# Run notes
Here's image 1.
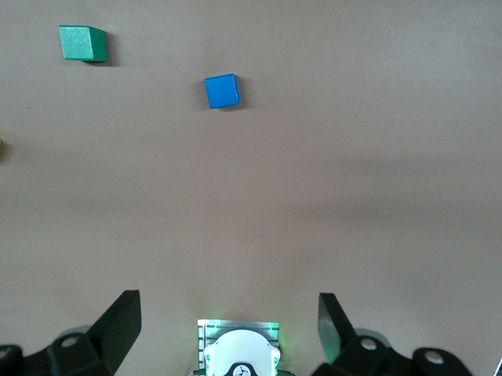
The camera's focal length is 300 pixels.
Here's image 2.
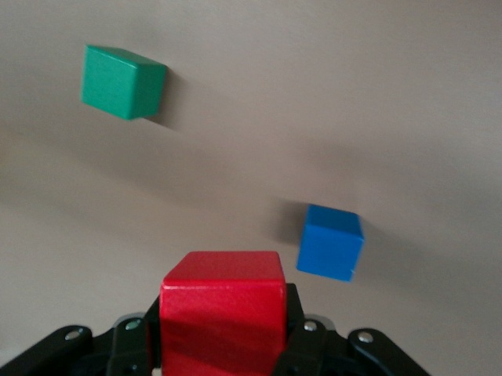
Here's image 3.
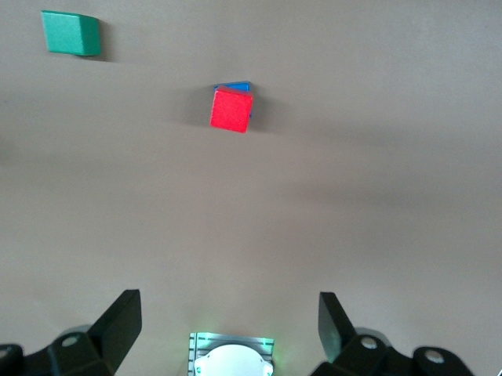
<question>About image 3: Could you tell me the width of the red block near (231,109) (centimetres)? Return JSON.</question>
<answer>{"value_cm": 5.1}</answer>
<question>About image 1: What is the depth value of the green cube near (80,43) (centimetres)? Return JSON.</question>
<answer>{"value_cm": 47.7}</answer>
